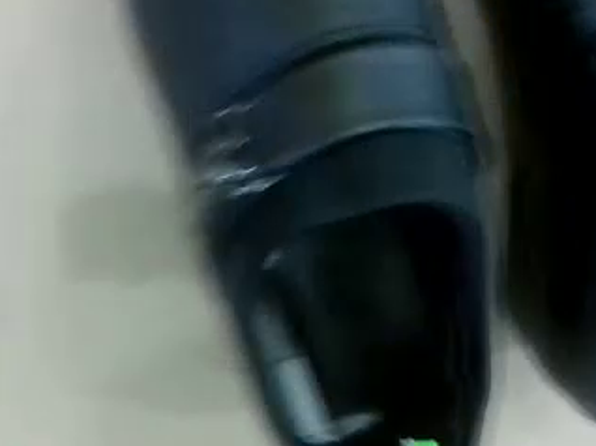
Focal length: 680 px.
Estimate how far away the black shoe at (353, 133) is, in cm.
16.9
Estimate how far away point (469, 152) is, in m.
0.15
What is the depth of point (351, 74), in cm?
14.7
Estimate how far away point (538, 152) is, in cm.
20.7
